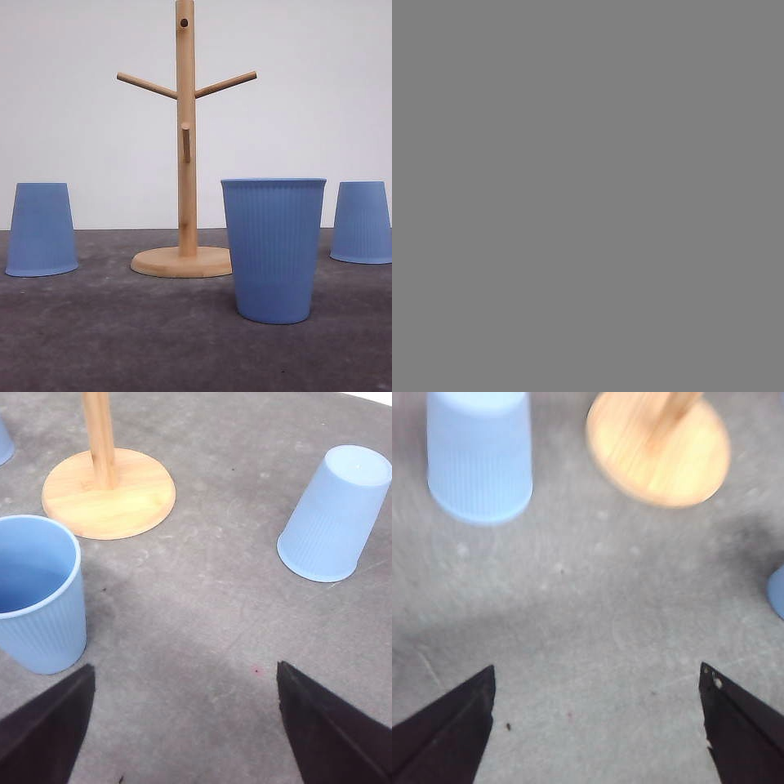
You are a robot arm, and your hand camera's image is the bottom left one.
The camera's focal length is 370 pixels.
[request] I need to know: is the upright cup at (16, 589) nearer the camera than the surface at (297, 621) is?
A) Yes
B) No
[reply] A
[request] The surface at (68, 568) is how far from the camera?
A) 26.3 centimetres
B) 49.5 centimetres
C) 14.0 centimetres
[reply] A
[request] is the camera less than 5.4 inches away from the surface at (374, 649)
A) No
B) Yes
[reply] A
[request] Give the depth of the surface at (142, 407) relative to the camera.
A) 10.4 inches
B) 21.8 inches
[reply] B
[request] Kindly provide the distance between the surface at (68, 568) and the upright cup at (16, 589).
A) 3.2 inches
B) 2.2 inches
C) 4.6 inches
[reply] B
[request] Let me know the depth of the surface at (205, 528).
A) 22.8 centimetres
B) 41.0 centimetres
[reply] B
